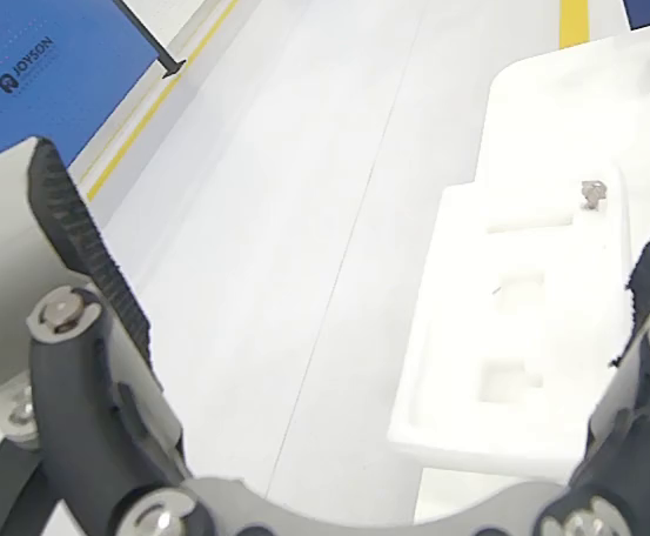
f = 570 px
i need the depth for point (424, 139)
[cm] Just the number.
181.0
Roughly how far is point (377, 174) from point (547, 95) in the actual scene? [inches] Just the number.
44.3
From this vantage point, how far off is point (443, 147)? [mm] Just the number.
1739
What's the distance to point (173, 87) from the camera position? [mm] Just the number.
3419
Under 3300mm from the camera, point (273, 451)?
yes
